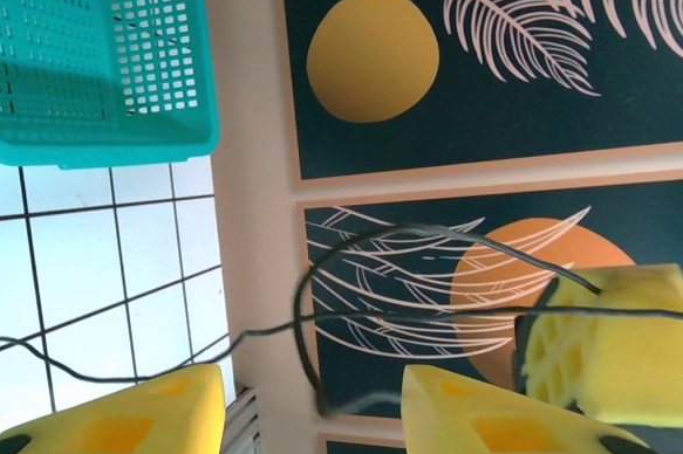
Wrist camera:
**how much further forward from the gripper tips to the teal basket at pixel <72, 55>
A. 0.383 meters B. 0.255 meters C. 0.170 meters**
A

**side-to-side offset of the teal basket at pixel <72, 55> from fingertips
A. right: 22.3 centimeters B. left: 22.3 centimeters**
B

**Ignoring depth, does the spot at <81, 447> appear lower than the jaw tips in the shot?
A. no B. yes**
B

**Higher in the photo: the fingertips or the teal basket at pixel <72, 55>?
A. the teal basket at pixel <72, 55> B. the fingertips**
A

